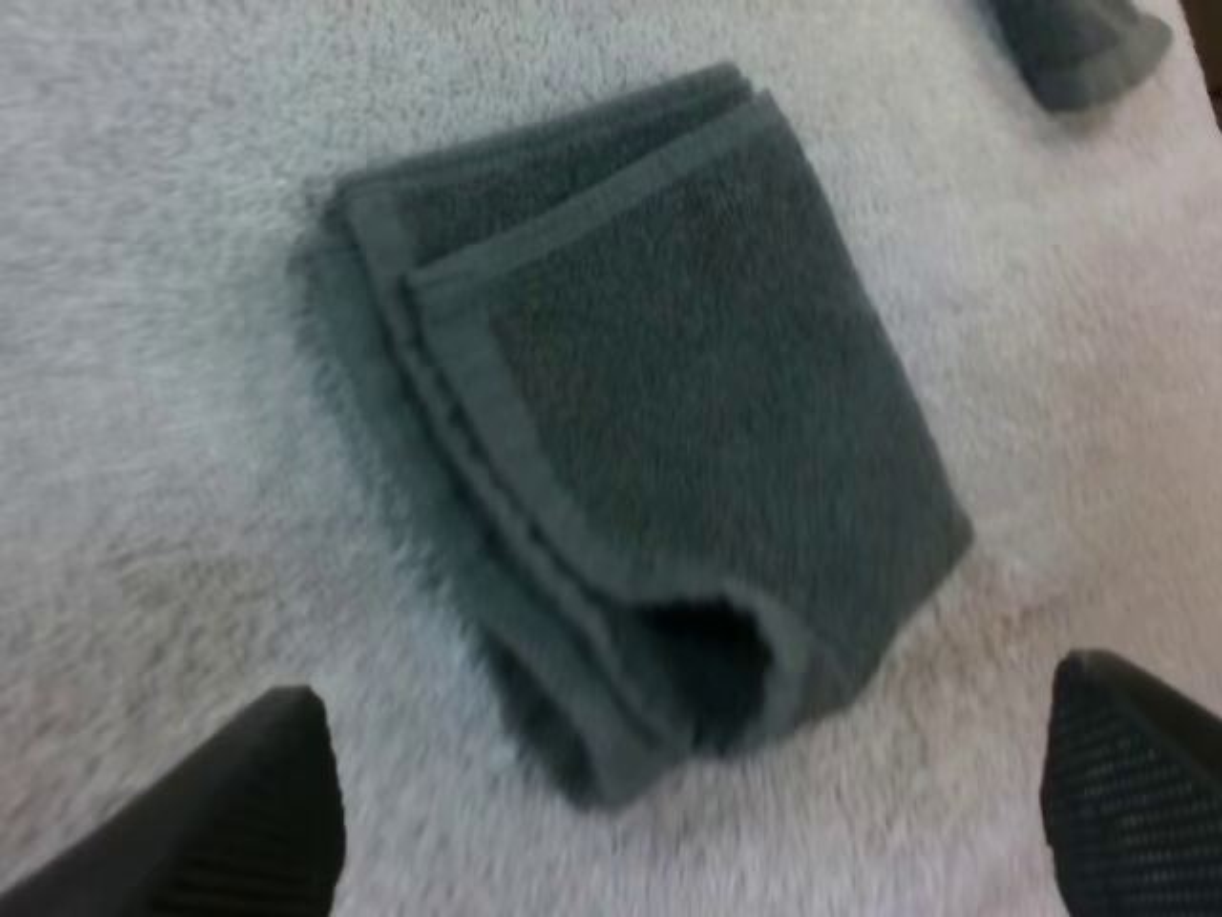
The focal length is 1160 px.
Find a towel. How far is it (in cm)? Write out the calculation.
Location: (638, 516)
Opposite edges: (528, 131), (787, 733)
Apparent size = sqrt((787 - 528)^2 + (733 - 131)^2) = 655 px
Actual size ≈ 17.1 cm
Distance = focal length * actual size / apparent size = 1160 * 17.1 / 655 = 30.3 cm
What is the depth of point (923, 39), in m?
0.42
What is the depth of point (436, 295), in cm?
27.0
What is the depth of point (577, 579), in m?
0.28
